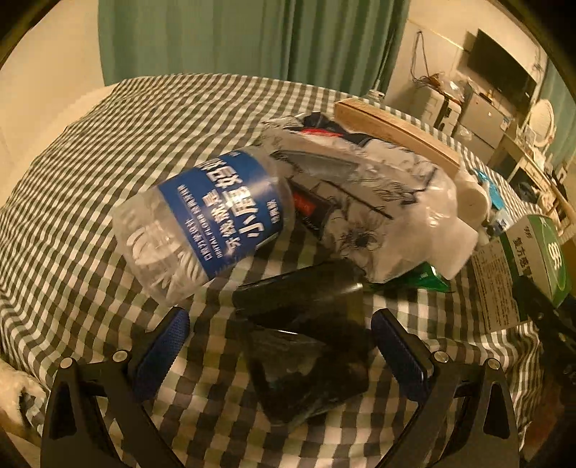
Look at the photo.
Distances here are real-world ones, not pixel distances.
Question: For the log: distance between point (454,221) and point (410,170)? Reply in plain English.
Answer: Roughly 37 mm.

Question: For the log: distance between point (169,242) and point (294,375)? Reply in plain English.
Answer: Roughly 74 mm.

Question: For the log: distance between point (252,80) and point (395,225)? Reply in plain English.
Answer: Roughly 353 mm.

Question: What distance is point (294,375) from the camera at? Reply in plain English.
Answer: I'd estimate 78 mm.

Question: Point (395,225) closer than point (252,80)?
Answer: yes

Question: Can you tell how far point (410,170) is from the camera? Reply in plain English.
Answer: Estimated at 74 mm.

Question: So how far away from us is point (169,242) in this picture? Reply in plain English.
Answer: It's 83 mm away.

